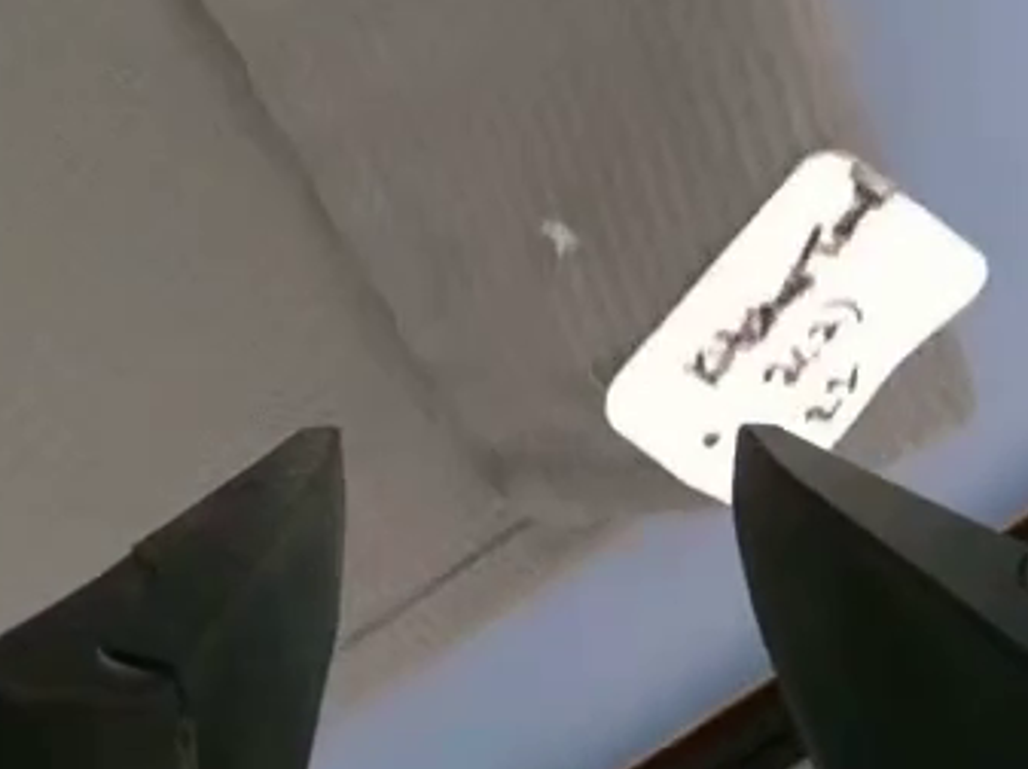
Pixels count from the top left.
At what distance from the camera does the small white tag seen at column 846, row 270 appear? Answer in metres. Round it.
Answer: 0.17 m
